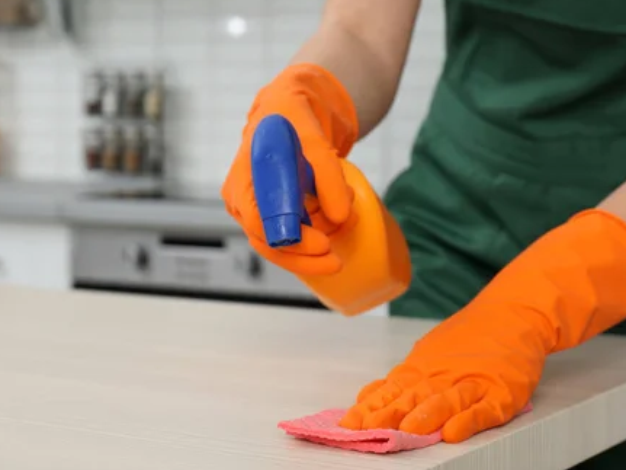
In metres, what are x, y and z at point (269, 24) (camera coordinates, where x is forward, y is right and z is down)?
(3.06, -0.10, -0.47)

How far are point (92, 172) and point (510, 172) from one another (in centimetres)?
204

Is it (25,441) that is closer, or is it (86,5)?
(25,441)

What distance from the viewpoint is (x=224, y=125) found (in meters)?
3.17

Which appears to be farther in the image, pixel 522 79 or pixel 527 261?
pixel 522 79

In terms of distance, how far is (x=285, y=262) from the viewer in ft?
3.08

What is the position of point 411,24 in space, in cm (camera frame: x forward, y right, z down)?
(134, 10, -21)

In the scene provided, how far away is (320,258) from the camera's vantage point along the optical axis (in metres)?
0.92

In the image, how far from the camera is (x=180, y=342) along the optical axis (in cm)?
113

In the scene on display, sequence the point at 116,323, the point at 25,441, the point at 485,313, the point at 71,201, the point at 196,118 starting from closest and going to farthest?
the point at 25,441 < the point at 485,313 < the point at 116,323 < the point at 71,201 < the point at 196,118

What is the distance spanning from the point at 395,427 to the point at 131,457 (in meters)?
0.17

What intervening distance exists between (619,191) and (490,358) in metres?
0.23

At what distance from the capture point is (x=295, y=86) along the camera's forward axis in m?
1.09

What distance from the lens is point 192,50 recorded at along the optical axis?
3192 mm

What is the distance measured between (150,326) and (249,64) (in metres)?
1.95

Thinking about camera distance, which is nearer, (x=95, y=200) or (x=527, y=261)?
(x=527, y=261)

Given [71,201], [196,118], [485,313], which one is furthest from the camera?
[196,118]

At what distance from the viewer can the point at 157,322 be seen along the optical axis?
124cm

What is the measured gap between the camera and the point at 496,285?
3.29ft

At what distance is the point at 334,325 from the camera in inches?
48.5

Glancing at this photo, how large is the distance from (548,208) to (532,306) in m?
0.39

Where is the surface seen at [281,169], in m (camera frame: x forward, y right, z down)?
(0.90, -0.02, -0.04)

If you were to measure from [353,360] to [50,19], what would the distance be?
2441 millimetres
